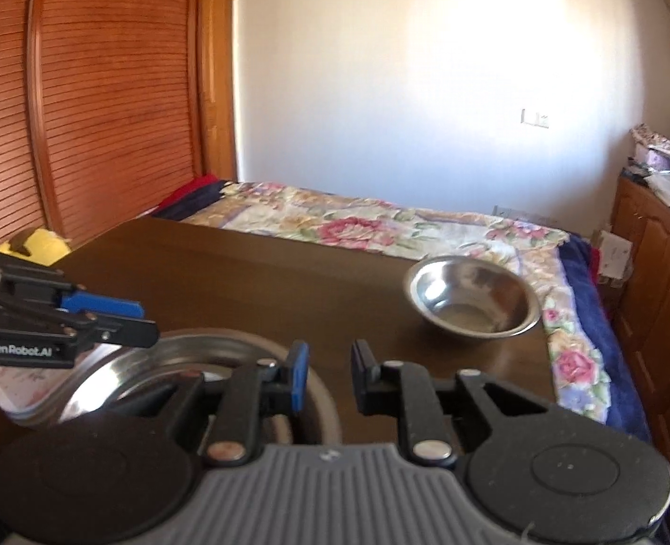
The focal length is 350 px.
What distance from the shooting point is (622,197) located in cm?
144.7

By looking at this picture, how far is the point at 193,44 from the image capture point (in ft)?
3.620

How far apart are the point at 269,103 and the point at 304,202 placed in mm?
1135

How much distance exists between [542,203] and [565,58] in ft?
2.901

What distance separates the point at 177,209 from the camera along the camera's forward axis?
47.19 inches

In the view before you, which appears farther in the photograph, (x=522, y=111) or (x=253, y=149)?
(x=253, y=149)

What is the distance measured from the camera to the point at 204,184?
136.0 centimetres

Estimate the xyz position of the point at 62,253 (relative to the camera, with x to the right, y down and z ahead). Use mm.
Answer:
(-693, -45, 695)

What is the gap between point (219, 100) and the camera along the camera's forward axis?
2.066 metres

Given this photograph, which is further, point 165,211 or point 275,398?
point 165,211

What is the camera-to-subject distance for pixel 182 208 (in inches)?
47.72

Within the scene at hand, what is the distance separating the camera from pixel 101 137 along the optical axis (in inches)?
34.94

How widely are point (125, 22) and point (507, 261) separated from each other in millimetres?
1500

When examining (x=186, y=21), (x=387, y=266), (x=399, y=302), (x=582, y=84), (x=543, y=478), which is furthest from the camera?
(x=582, y=84)

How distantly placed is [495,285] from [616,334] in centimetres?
163.6

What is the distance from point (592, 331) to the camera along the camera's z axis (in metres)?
0.718

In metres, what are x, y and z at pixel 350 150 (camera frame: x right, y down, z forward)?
(0.098, -0.758, 2.094)

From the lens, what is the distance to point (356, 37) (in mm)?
1745

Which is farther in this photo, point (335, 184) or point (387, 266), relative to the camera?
point (335, 184)

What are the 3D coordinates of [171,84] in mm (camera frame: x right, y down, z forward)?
(-626, -716, 1097)

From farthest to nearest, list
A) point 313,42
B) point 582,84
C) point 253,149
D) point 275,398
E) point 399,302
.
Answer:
1. point 253,149
2. point 313,42
3. point 582,84
4. point 399,302
5. point 275,398

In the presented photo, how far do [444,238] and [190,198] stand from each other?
0.959 m

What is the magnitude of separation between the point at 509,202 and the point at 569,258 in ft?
3.133
